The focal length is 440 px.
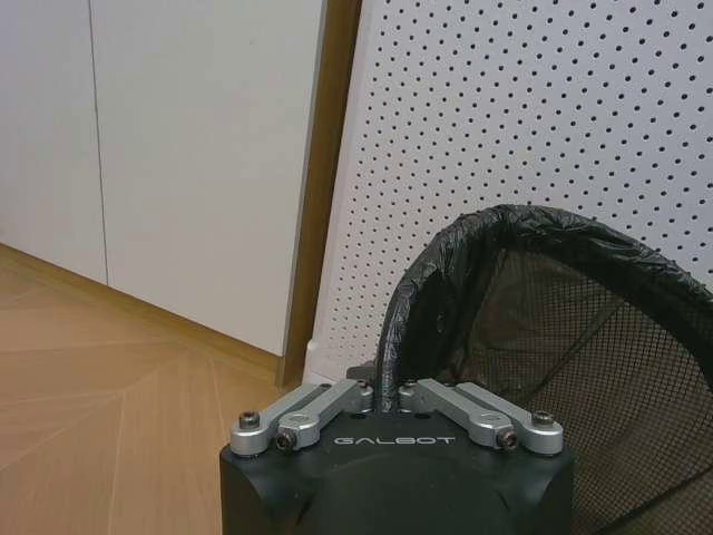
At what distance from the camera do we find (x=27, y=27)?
71.6 cm

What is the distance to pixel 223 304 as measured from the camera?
746mm

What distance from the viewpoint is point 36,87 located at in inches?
29.64

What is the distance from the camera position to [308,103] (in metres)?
0.574

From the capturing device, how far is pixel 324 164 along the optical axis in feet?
2.040

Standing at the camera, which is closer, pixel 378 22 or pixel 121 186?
pixel 378 22

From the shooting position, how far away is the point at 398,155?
52.5 centimetres

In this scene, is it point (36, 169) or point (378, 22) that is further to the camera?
point (36, 169)

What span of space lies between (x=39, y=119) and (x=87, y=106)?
0.128 m

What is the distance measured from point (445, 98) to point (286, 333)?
1.405ft

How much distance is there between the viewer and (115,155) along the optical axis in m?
0.734

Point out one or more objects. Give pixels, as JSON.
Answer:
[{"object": "mesh", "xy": [579, 323]}]

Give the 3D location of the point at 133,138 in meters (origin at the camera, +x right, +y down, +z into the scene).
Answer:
(-0.364, -0.220, 0.707)

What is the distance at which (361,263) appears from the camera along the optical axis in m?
0.591

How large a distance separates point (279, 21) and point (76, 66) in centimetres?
38.6

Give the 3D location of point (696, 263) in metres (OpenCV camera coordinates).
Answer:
(0.345, -0.011, 0.443)

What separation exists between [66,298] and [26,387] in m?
0.283

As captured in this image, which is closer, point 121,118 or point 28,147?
point 121,118
